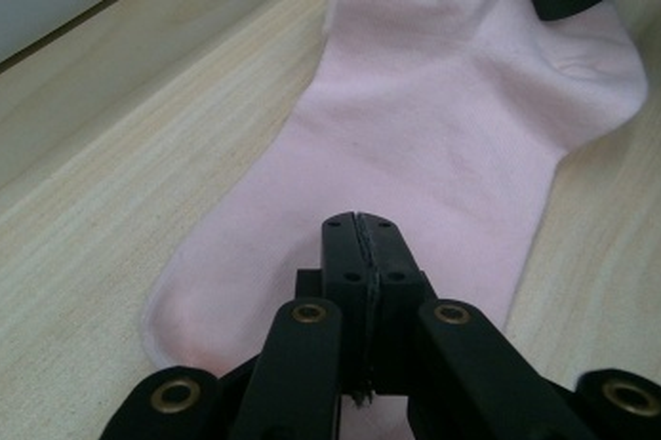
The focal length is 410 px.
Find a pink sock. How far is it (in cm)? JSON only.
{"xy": [461, 90], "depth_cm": 13.1}
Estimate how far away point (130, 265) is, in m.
0.112
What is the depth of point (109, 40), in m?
0.143
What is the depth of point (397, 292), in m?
0.071
